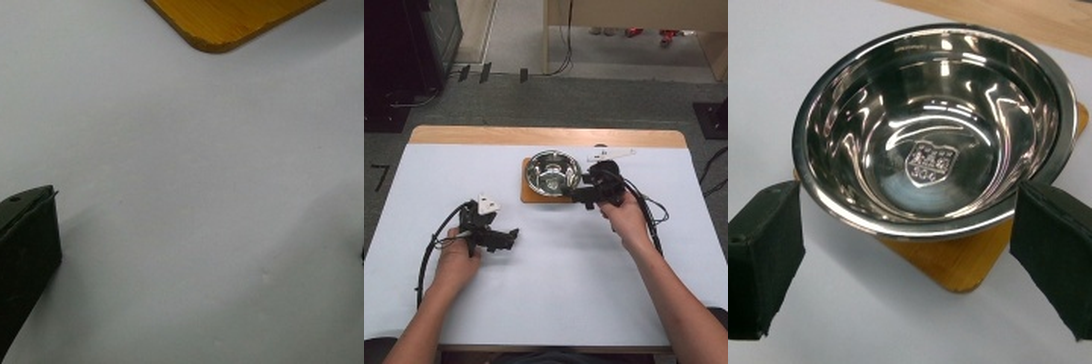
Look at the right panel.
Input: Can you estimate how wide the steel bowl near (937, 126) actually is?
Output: 5 in.
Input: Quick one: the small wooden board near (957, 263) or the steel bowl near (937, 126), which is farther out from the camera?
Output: The steel bowl.
